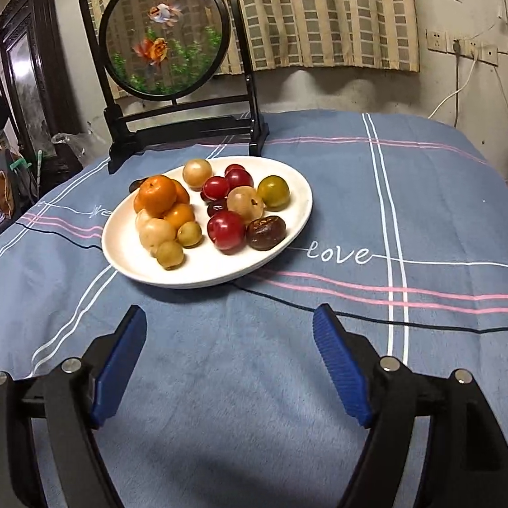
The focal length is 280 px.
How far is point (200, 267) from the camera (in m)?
0.28
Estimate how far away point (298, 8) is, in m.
0.71
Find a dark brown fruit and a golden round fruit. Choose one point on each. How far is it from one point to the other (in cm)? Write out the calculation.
Dark brown fruit: at (266, 232), depth ~ 26.6 cm
Golden round fruit: at (171, 254), depth ~ 27.5 cm
Gap in the image plane ~ 9.7 cm
Depth gap = 27.5 - 26.6 = 0.9 cm
Straight-line distance = sqrt(gap in the image plane**2 + depth gap**2) = sqrt(9.7**2 + 0.9**2) = 9.7 cm
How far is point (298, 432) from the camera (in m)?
0.14
